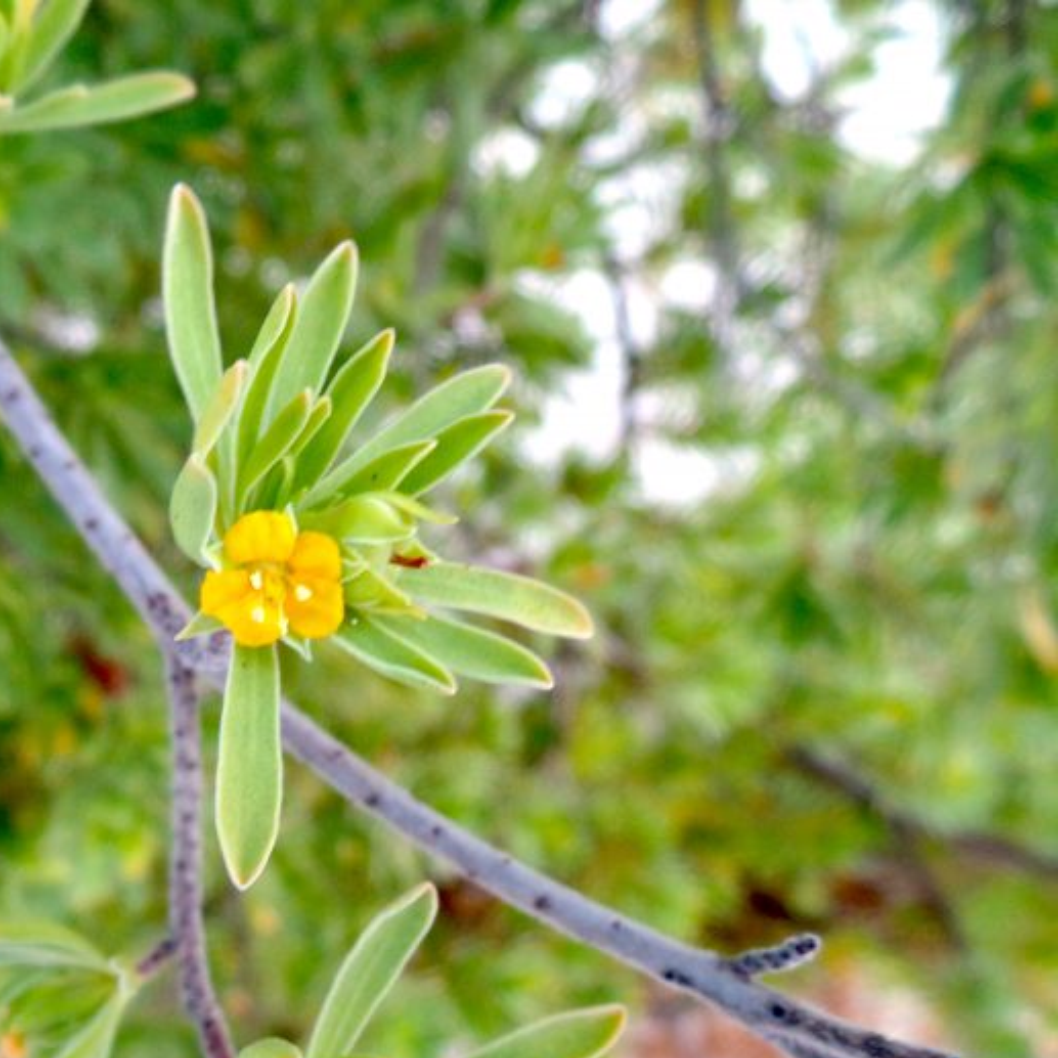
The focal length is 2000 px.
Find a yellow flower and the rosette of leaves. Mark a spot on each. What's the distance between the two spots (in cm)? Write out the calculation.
Yellow flower: at (275, 582), depth: about 15.6 cm
Rosette of leaves: at (324, 518), depth: about 15.9 cm
Gap across the image: about 0.6 cm
Depth gap = 15.9 - 15.6 = 0.3 cm
Straight-line distance = sqrt(gap across the image^2 + depth gap^2) = sqrt(0.6^2 + 0.3^2) = 0.7 cm
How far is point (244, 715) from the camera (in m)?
0.158
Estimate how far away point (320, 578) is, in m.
0.157
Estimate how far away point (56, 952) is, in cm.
19.1
